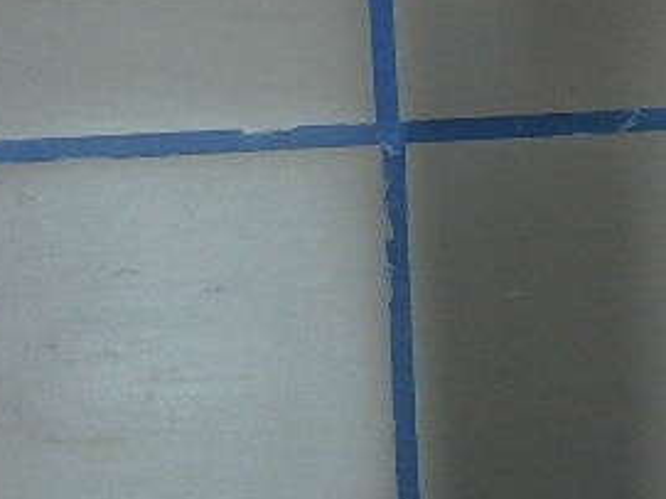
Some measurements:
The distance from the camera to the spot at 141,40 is 48.1 centimeters.
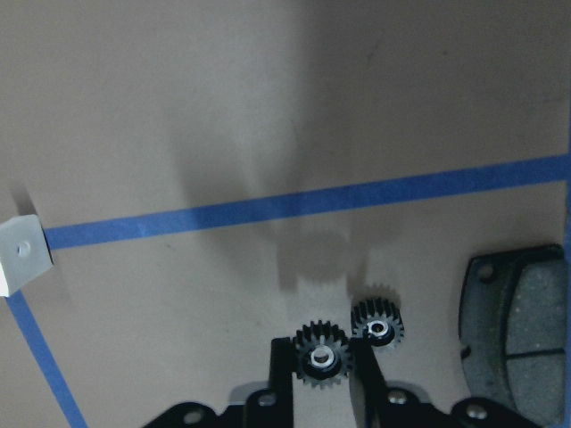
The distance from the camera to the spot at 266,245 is 17.0 centimeters.
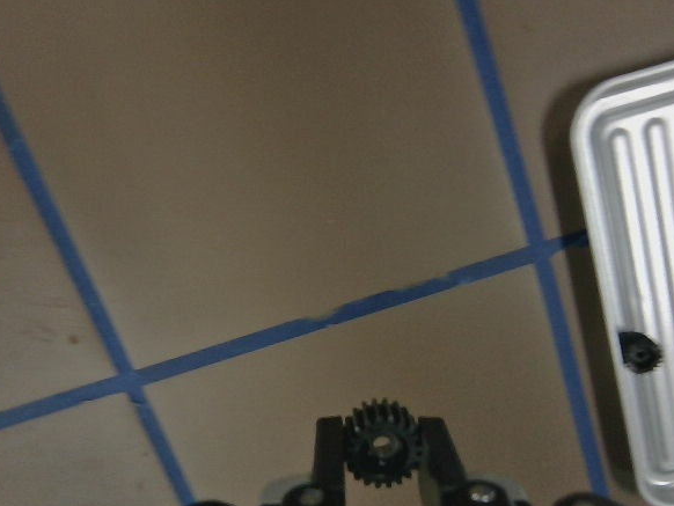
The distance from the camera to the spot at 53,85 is 26.6 centimeters.
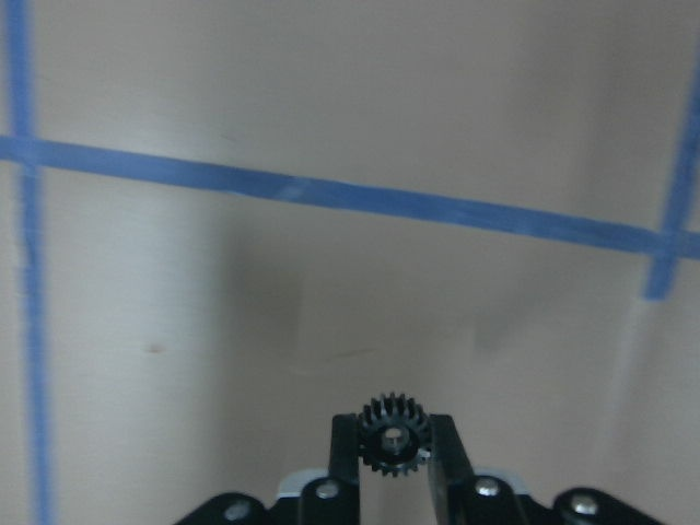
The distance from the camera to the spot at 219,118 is 18.7 centimeters.
